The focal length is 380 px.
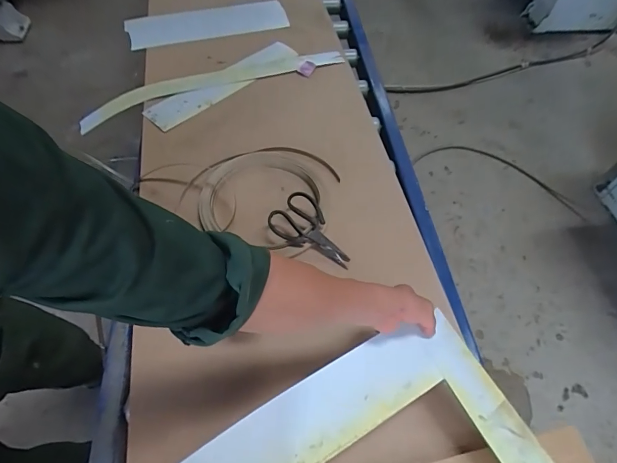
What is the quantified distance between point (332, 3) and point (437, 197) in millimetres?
896

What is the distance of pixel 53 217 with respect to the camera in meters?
0.216

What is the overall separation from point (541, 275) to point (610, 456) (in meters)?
0.613

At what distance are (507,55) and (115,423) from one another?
2692 mm

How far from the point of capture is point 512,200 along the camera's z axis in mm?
1652

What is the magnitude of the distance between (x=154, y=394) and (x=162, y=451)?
0.292 feet

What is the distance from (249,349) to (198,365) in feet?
0.302

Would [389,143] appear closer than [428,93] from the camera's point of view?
Yes

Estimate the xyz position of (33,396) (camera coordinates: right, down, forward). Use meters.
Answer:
(-0.844, 0.506, 1.161)

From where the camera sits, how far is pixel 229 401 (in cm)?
64.5

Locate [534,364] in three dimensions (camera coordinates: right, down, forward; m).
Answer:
(0.780, 0.457, 1.303)

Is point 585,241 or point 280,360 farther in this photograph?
point 585,241

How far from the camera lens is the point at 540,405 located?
4.030 feet

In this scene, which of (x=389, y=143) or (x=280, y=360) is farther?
(x=389, y=143)

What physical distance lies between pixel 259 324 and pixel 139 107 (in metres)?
0.867

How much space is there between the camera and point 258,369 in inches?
26.31

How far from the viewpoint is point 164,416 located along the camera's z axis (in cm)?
63.4

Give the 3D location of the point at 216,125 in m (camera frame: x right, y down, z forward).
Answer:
(-0.246, -0.284, 1.011)

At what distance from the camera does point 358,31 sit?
3.970ft

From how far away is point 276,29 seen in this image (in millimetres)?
1284

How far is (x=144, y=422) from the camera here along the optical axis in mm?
632

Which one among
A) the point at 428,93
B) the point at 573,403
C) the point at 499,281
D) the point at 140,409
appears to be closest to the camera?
the point at 140,409

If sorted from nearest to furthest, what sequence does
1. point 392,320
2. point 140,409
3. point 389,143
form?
point 392,320 < point 140,409 < point 389,143
